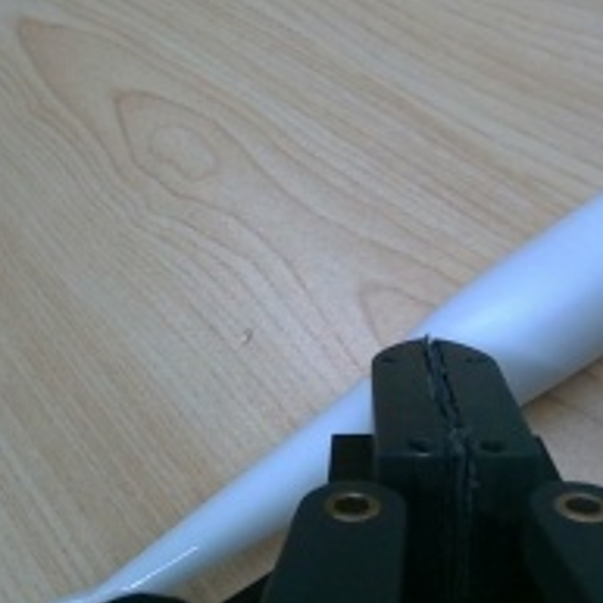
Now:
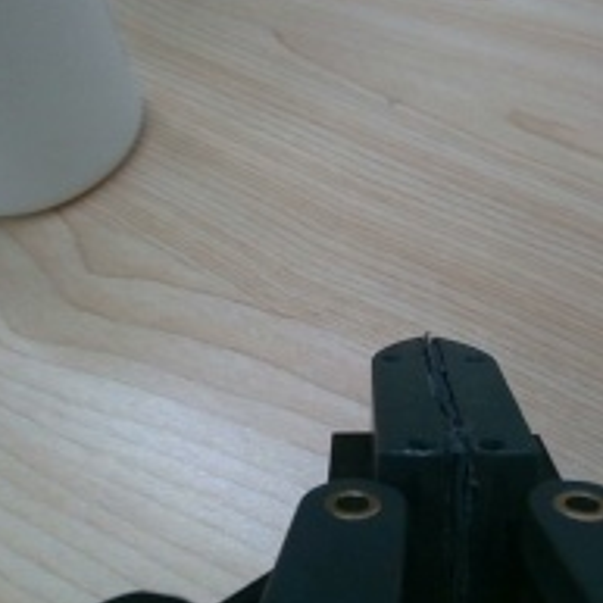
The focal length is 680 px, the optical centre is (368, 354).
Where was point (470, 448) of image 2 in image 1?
on the gripper
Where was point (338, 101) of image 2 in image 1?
out of view
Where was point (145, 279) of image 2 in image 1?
out of view
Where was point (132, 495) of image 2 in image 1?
out of view
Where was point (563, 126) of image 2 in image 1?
out of view
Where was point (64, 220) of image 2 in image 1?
out of view
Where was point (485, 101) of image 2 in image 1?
out of view
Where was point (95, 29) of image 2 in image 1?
out of view
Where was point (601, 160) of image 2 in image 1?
out of view
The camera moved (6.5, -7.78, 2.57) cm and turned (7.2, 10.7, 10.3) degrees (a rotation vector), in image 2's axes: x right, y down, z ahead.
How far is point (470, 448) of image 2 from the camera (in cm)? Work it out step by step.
In image 1: it moves with the camera, so can't triangulate
Depth ≈ 8.0 cm
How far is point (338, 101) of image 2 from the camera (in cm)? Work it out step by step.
In image 1: out of view, so can't triangulate
Depth ≈ 21.1 cm
